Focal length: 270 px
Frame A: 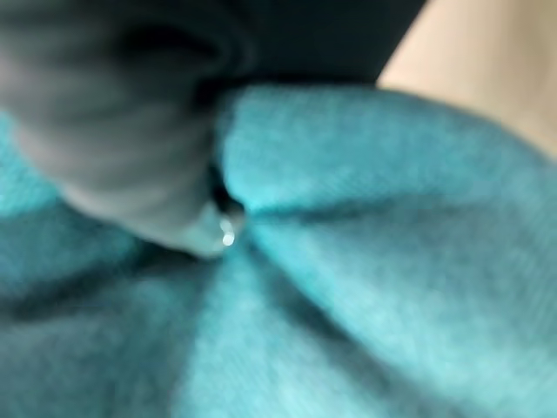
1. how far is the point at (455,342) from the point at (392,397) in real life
2 cm
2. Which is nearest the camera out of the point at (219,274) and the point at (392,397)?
The point at (392,397)
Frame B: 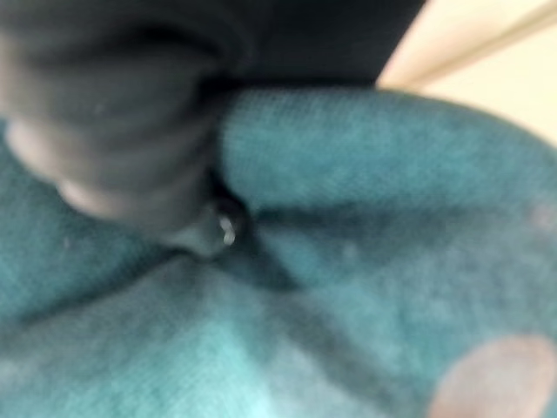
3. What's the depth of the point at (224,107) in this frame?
8 cm
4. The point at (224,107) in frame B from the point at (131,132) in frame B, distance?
3 cm
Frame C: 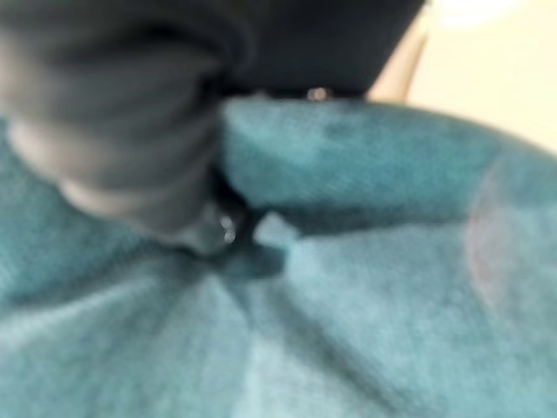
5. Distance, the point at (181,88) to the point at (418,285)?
9 cm
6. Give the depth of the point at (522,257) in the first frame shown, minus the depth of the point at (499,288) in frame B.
-2 cm
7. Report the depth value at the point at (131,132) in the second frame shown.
6 cm
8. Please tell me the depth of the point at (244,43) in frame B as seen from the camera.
6 cm
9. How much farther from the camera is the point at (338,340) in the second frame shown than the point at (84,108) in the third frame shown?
4 cm
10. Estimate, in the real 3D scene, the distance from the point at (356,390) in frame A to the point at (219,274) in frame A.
5 cm
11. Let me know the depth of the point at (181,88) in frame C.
7 cm
